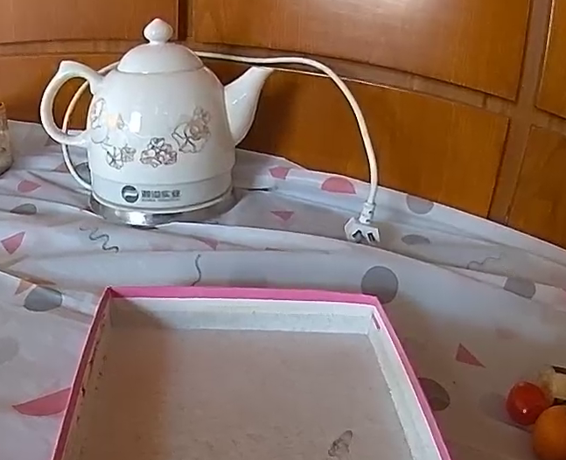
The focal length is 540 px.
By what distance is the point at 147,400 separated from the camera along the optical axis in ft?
0.95

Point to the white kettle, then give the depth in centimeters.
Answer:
[158,136], 48.5 centimeters

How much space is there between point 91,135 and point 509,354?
1.405 feet

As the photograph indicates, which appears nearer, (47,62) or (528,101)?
(528,101)

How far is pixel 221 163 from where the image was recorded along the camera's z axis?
0.53 m

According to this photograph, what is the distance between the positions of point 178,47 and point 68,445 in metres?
0.40

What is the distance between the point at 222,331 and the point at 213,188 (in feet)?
0.70

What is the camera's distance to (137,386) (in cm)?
29.9

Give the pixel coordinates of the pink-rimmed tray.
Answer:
(429, 407)

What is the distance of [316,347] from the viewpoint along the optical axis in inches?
14.05

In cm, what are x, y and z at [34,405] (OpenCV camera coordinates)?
(-14.4, 9.9, 27.7)

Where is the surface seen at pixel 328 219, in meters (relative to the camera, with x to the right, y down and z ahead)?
(0.048, -0.012, 0.568)

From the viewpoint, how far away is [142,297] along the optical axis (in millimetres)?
351

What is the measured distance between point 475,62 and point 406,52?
7.3 centimetres

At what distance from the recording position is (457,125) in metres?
0.56

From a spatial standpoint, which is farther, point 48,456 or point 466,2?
point 466,2

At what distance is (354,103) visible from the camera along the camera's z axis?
0.50 m

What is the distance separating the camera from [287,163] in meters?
0.62

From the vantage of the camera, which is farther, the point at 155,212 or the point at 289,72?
the point at 289,72
